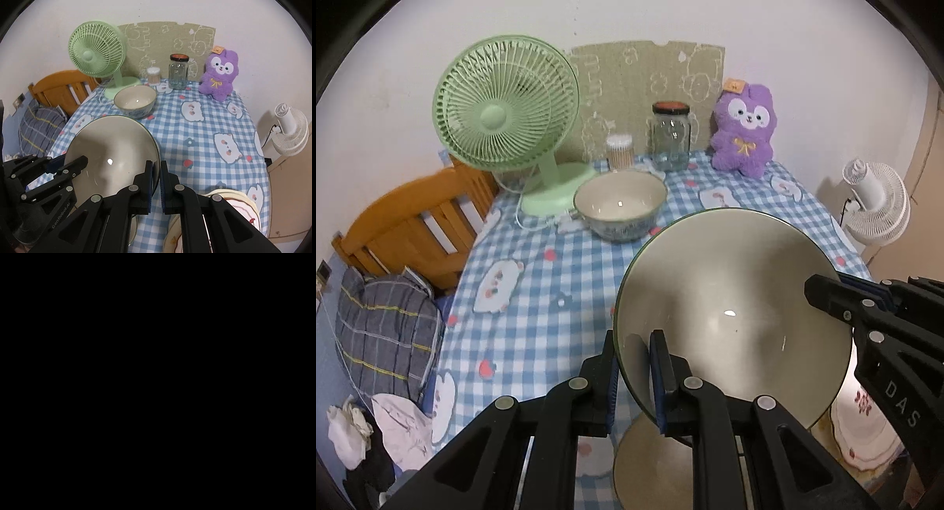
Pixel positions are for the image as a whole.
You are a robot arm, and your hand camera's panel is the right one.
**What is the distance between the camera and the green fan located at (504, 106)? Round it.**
21cm

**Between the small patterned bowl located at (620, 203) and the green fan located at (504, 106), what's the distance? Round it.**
22cm

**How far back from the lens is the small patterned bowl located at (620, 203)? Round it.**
35cm

